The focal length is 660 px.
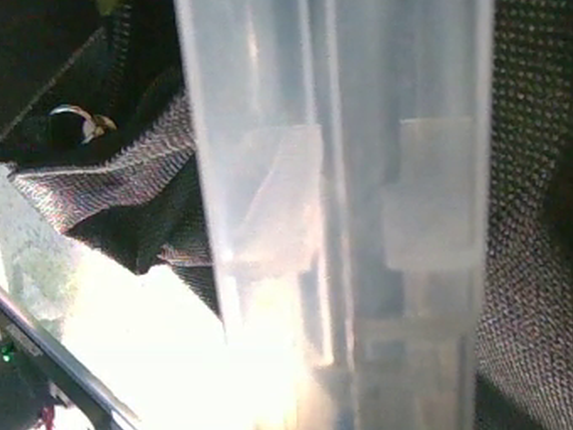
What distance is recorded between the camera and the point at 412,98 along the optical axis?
55 millimetres

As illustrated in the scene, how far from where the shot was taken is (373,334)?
0.059 meters

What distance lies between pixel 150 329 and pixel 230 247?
0.263 metres

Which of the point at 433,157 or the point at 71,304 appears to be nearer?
the point at 433,157

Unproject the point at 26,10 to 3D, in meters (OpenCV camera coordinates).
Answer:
(-0.032, -0.025, 0.086)

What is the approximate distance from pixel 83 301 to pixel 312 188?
0.332 m

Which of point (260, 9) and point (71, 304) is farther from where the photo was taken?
point (71, 304)

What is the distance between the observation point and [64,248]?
0.355 metres

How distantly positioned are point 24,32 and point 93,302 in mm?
285

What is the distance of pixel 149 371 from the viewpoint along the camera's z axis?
335 millimetres

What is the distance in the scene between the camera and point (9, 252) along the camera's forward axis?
0.437m

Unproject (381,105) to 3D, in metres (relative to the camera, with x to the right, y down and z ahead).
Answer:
(0.008, -0.009, 0.055)

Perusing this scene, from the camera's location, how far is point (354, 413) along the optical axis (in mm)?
61

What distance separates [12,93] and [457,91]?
0.203ft

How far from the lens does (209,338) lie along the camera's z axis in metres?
0.268

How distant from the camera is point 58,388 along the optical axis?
45.1 cm
